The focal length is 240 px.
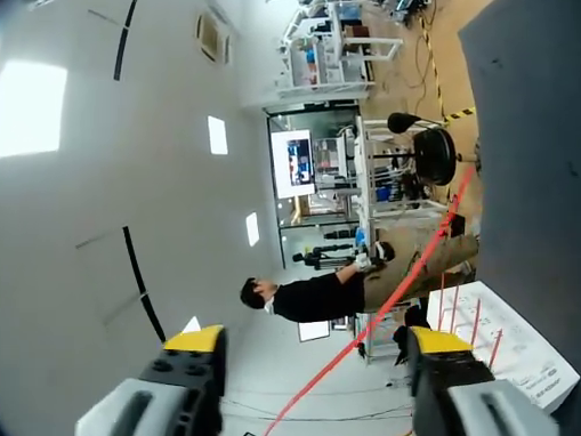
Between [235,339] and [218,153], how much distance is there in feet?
9.72

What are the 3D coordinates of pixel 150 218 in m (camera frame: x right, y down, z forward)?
(-1.346, -0.007, 2.020)

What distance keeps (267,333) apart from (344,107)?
205.38 inches

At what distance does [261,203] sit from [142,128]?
12.714ft

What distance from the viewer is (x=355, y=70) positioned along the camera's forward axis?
12.110 feet

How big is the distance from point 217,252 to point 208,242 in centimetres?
29.6

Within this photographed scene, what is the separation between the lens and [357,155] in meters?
1.82

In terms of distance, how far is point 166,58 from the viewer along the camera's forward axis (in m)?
2.01

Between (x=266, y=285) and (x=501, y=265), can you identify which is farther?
(x=266, y=285)

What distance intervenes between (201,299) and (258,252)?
2.39 m

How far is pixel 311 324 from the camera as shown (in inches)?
98.73

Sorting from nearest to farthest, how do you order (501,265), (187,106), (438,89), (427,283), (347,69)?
(501,265), (427,283), (438,89), (187,106), (347,69)

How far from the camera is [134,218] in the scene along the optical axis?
1799mm

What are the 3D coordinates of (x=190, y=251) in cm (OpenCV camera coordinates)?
(-120.7, 38.8, 268.5)

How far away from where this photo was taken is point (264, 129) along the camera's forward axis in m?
5.59

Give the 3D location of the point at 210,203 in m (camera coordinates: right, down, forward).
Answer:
(-1.130, -0.205, 3.268)

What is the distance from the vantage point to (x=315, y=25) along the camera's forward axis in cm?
365.0

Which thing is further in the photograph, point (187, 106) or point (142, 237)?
point (187, 106)

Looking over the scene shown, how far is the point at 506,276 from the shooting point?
24.5 centimetres

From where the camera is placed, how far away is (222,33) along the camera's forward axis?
127.59 inches

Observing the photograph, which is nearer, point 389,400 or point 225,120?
point 389,400

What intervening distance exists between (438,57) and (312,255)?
3606 millimetres

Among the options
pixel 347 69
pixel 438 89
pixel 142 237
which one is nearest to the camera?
pixel 438 89
